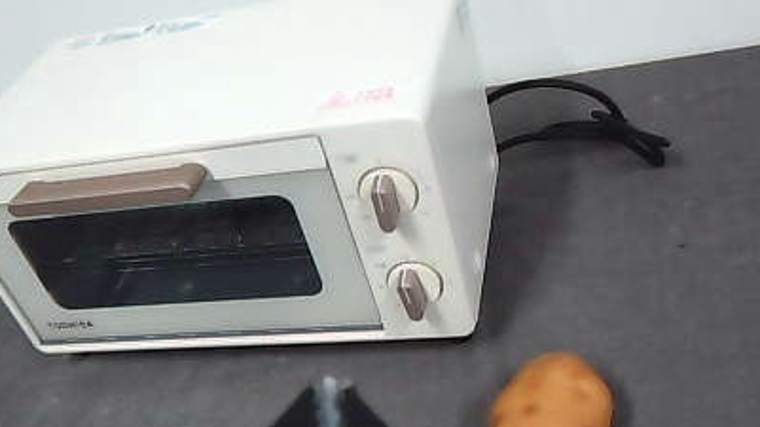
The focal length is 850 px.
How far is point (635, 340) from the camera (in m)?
0.573
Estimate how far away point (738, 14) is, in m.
0.802
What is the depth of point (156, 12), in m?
0.895
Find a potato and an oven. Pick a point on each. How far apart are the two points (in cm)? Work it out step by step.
Potato: pixel (554, 422), depth ≈ 47.8 cm
Oven: pixel (228, 175), depth ≈ 53.4 cm
Offset across the image ≈ 23.7 cm
Depth offset = 53.4 - 47.8 = 5.6 cm
Total distance = sqrt(offset across the image^2 + depth offset^2) = sqrt(23.7^2 + 5.6^2) = 24.4 cm
